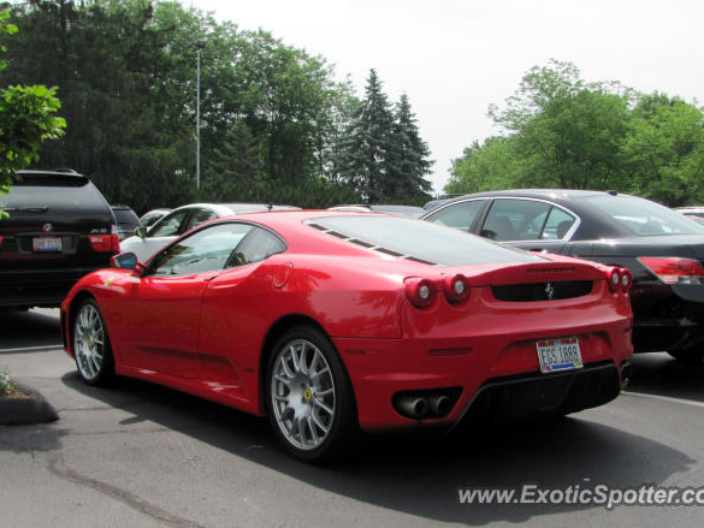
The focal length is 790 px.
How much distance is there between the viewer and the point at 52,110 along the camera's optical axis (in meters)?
5.57

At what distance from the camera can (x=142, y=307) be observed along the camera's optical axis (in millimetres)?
5613

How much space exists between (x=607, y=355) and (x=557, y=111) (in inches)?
1869

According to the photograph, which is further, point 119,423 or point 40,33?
point 40,33

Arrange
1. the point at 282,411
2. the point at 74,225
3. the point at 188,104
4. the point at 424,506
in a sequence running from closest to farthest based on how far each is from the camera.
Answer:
the point at 424,506 → the point at 282,411 → the point at 74,225 → the point at 188,104

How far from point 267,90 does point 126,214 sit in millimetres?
46899

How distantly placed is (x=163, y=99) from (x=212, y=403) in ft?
163

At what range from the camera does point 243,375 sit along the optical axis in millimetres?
4610

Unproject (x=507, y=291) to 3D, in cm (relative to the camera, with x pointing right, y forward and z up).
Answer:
(79, 402, -14)

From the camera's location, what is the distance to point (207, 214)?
11.3 metres

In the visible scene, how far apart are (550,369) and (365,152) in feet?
202

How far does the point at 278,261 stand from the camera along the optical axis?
455 cm

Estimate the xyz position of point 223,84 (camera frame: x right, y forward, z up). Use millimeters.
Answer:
(-10408, 64389, 14496)

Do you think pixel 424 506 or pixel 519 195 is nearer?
pixel 424 506

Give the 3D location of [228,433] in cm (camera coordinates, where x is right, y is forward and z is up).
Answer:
(-76, 489, -104)

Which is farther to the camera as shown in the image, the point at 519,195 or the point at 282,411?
the point at 519,195

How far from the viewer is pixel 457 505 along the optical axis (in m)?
3.61

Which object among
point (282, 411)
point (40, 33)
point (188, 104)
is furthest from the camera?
point (188, 104)

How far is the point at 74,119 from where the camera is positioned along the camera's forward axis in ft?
123

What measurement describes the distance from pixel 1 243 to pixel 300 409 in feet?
17.7

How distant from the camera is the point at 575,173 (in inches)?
1932

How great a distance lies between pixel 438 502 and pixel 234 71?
62844 millimetres

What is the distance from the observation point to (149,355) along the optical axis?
18.2ft
